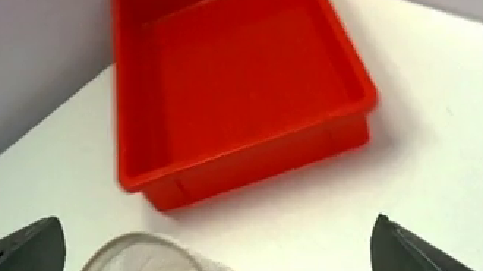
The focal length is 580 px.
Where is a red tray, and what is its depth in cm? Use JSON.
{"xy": [245, 85], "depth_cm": 77.2}
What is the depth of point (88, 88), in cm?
88.5
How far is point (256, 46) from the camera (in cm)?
81.9
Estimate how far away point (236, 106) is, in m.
0.752
